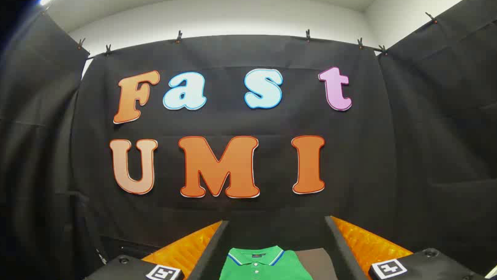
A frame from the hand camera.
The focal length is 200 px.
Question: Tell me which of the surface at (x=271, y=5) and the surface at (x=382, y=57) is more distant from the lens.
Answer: The surface at (x=271, y=5)

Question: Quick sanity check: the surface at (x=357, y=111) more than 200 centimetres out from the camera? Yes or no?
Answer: No

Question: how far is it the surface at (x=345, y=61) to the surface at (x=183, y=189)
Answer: 133.2 centimetres

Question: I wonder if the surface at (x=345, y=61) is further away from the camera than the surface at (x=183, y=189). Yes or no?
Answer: Yes

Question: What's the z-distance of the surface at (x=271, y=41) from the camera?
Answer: 119.7 centimetres

